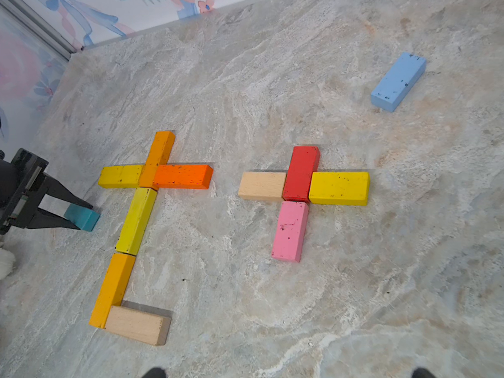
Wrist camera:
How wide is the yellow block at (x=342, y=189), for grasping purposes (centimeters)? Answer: approximately 3.3 cm
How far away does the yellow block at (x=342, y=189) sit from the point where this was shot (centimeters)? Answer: approximately 29.5 cm
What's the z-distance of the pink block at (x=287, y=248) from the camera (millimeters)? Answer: approximately 295 mm
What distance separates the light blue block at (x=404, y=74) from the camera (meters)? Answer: approximately 0.313 m
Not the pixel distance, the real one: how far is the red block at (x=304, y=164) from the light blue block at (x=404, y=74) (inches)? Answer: approximately 5.7 in
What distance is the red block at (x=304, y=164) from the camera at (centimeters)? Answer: approximately 32.1 cm
